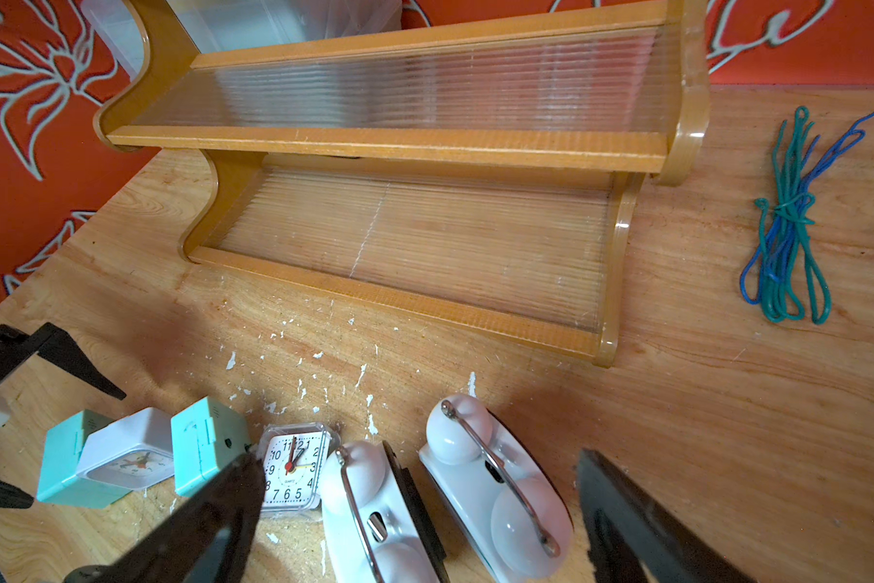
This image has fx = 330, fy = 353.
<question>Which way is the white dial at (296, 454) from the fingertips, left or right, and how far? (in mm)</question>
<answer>Left by 98 mm</answer>
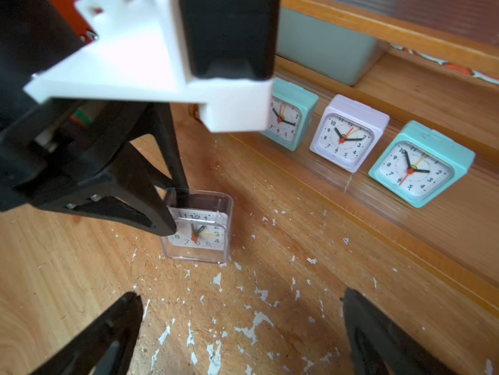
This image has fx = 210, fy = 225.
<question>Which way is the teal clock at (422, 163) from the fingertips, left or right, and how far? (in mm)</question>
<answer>Right by 176 mm</answer>
